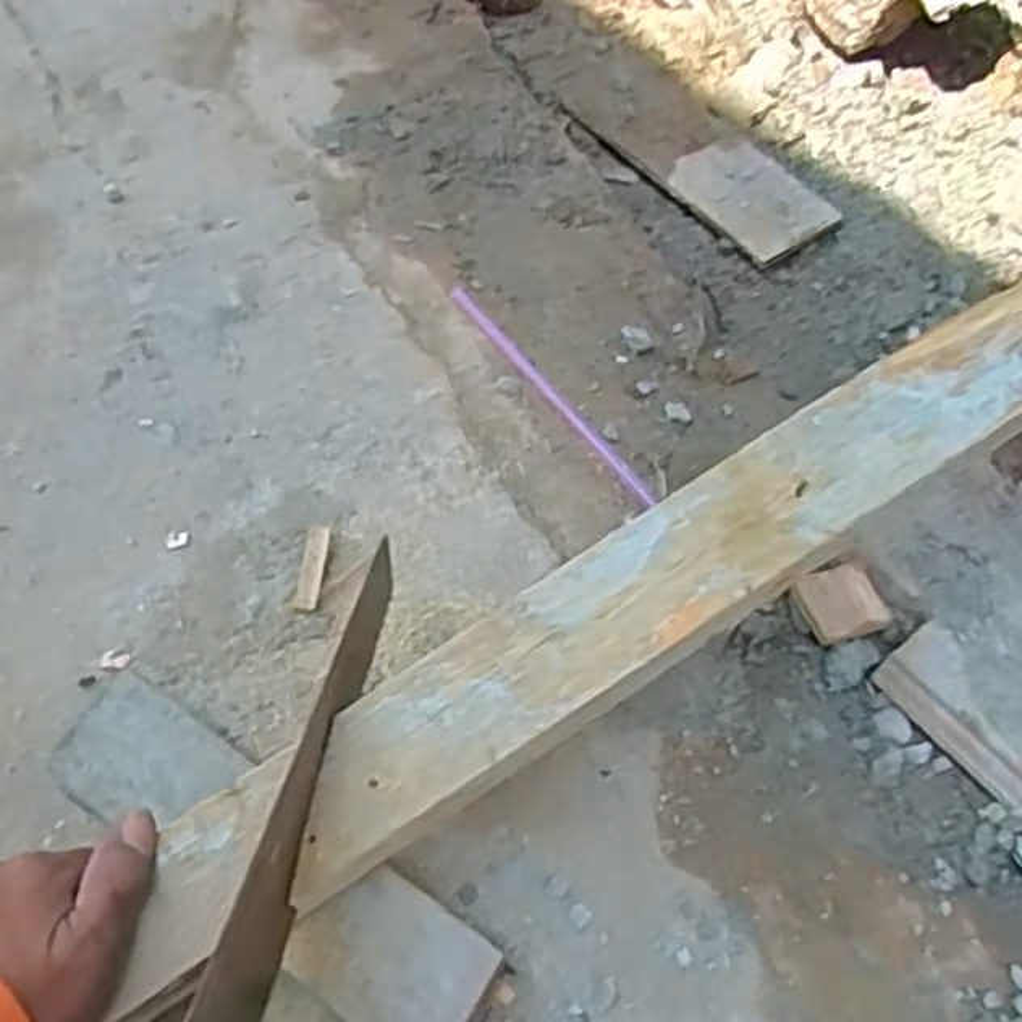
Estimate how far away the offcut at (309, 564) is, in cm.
56.8
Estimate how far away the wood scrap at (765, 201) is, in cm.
75.9
